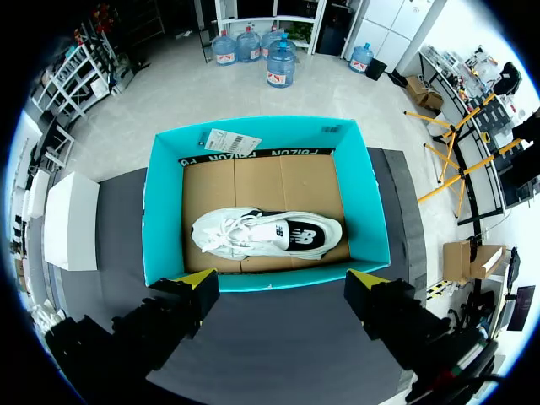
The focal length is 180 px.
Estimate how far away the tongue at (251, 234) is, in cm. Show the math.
Real span ≈ 10.0 cm
Edges: (231, 234), (288, 234)
Span in pixels = 288 - 231 = 57 px
Distance from the camera = focal length · real span / span in pixels = 180 · 10.0 / 57 = 31.6 cm
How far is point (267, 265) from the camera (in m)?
0.372
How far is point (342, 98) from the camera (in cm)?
153.4
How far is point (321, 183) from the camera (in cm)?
42.5
